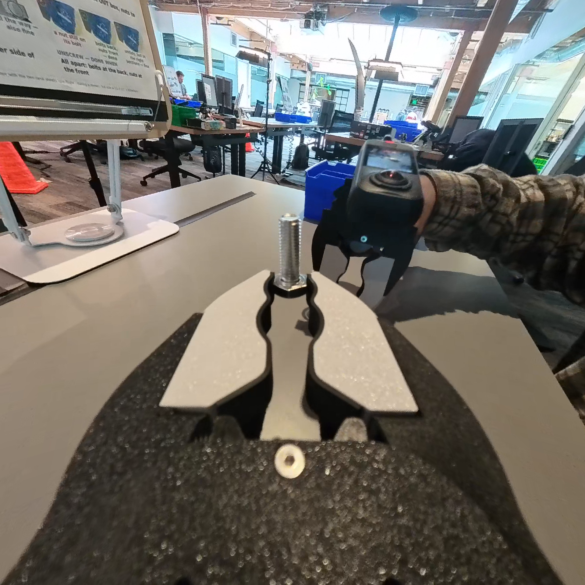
Seen from the camera, pixel (459, 58) lies further off than pixel (487, 419) by about four hundred fifty-six centimetres.
The z-distance from the camera to pixel (72, 446) is seventeen centimetres.
The depth at pixel (37, 172) is two hundred seventy-one centimetres.
